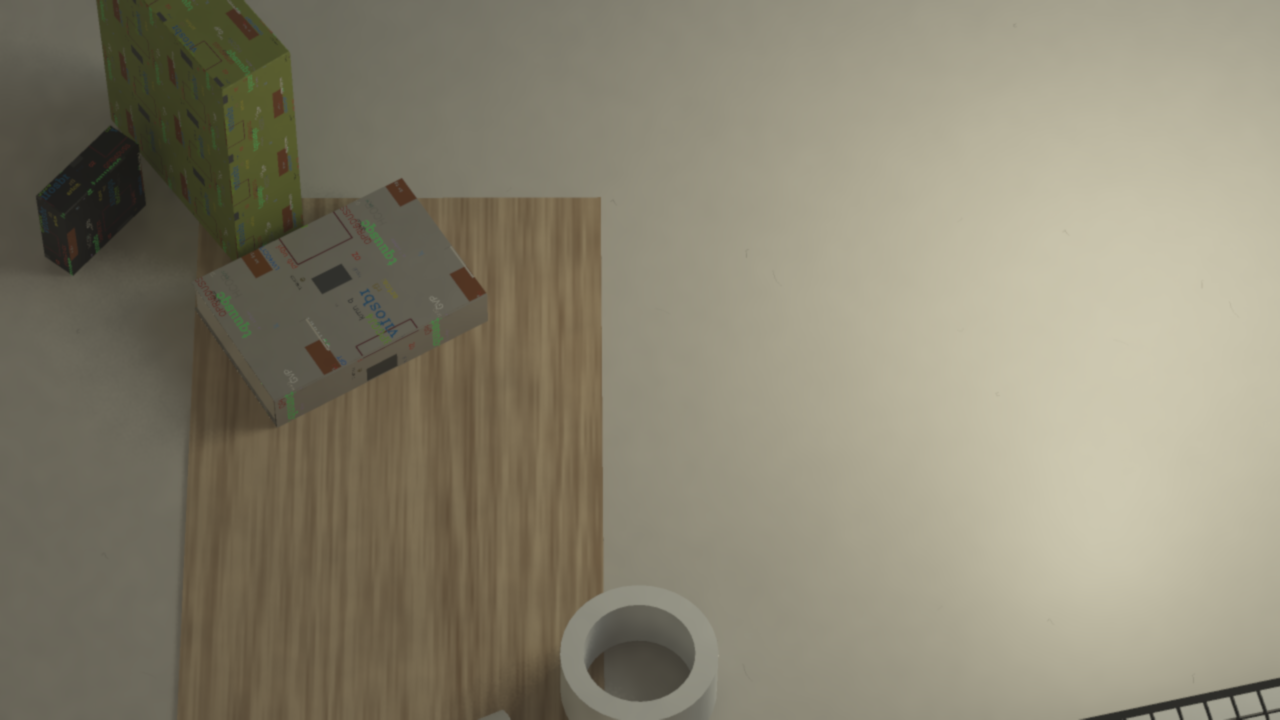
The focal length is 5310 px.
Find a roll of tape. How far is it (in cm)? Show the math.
Pixel: (638, 623)
Edge pixels: (560, 652), (717, 652)
Size in the image = 717 − 560 = 157 px
Actual size ≈ 10.6 cm
Distance from the camera = focal length × actual size / size in the image = 5310 × 10.6 / 157 = 358.5 cm
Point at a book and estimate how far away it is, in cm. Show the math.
Pixel: (340, 302)
Edge pixels: (229, 357), (450, 245)
Size in the image = √((450 − 229)² + (357 − 245)²) = 248 px
Actual size ≈ 17.7 cm
Distance from the camera = focal length × actual size / size in the image = 5310 × 17.7 / 248 = 379.0 cm
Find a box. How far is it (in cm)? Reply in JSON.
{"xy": [208, 111], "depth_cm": 369.1}
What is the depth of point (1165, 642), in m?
3.658
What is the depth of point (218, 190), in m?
3.765
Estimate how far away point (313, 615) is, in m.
3.662
